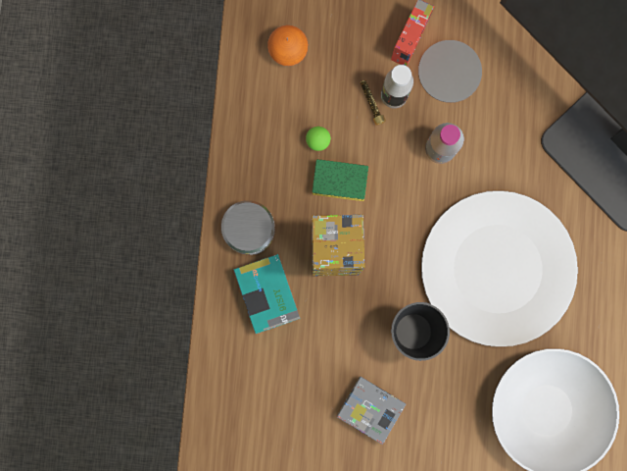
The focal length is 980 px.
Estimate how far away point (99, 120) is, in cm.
257.8
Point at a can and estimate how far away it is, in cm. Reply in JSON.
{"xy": [248, 227], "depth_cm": 156.4}
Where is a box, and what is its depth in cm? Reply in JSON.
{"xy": [338, 244], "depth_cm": 141.0}
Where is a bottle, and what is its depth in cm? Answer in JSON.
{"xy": [397, 86], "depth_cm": 151.1}
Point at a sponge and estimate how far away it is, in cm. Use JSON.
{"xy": [340, 180], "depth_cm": 158.1}
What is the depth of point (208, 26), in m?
2.605
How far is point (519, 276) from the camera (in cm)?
158.8
